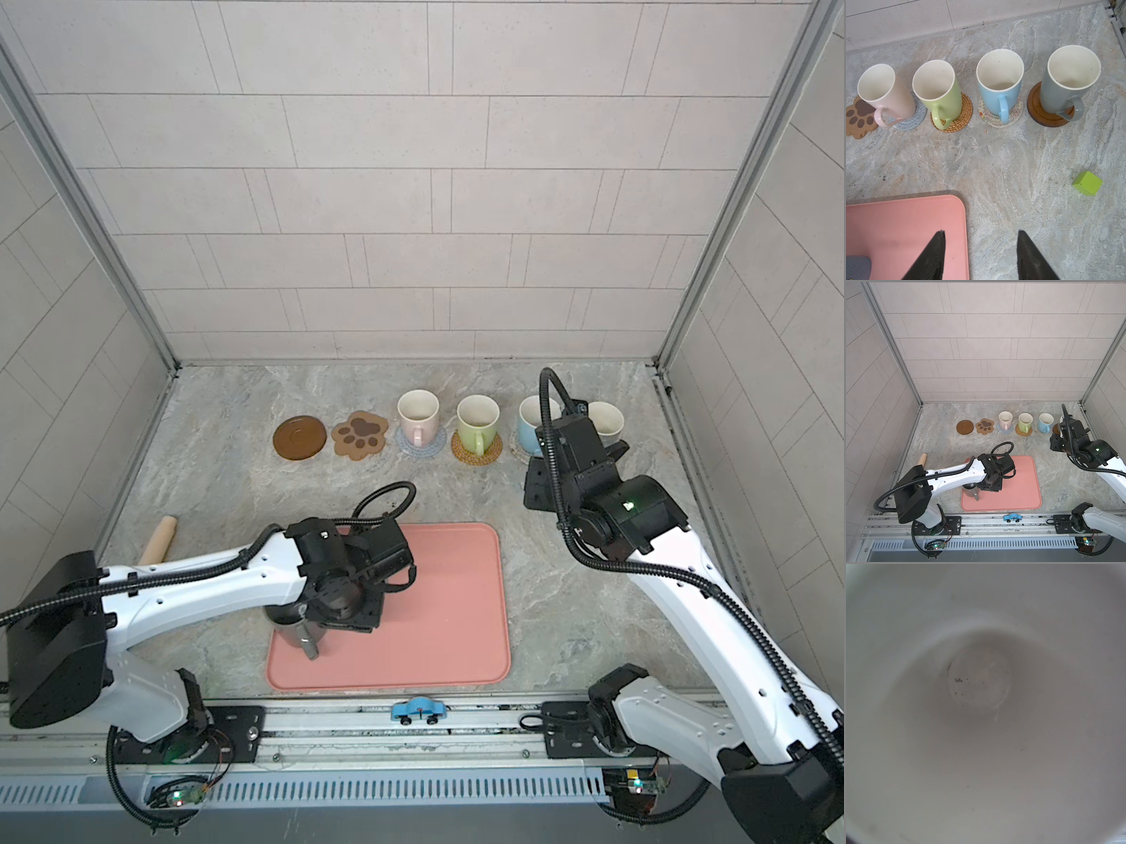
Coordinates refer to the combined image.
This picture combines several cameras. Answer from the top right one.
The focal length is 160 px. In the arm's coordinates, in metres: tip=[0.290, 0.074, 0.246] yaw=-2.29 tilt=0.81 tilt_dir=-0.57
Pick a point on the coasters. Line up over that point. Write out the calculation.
Coasters: pixel (955, 125)
Going straight down, the gripper lands at: (996, 216)
Offset right in the picture ≈ -0.093 m
Offset up in the picture ≈ 0.186 m
Picture right, in the arm's axes = (cos(yaw), sin(yaw)) = (cos(-2.29), sin(-2.29)) = (-0.659, -0.752)
Picture up, in the arm's axes = (-sin(yaw), cos(yaw)) = (0.752, -0.659)
Move = offset right · picture right + offset up · picture up = -0.093 · (-0.659, -0.752) + 0.186 · (0.752, -0.659) = (0.201, -0.053) m
Goal = tip + move = (0.290, 0.074) + (0.201, -0.053) = (0.491, 0.021) m
Distance to move = √(0.201² + (-0.053)²) = 0.208 m
Lined up before moving (within 0.02 m)? 0.208 ≥ 0.02, so no
